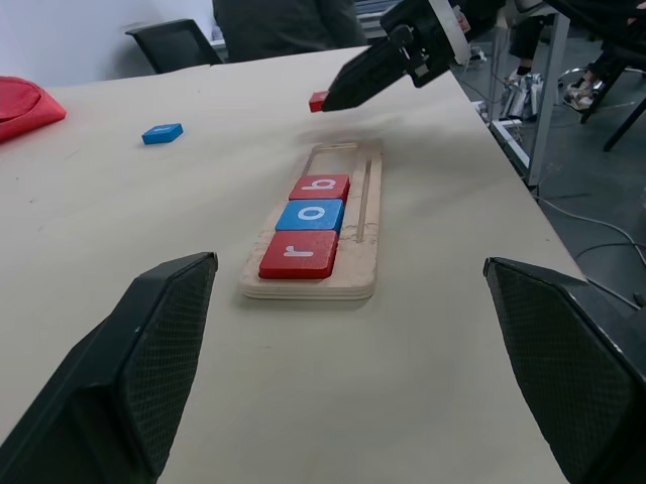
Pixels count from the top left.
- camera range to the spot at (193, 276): 86 mm
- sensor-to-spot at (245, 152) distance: 306 mm
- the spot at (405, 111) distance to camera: 333 mm
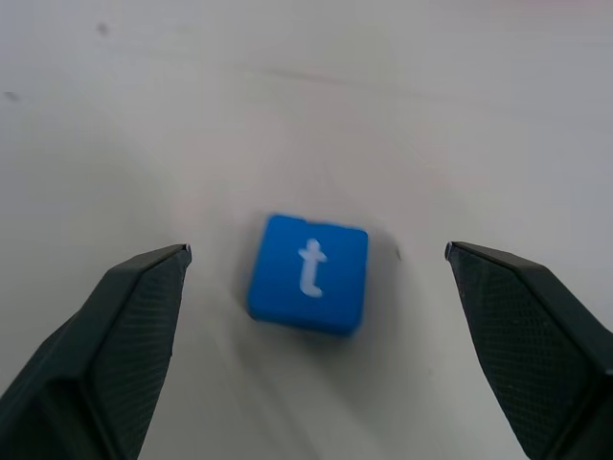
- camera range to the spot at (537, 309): 65 mm
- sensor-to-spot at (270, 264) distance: 106 mm
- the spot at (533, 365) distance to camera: 65 mm
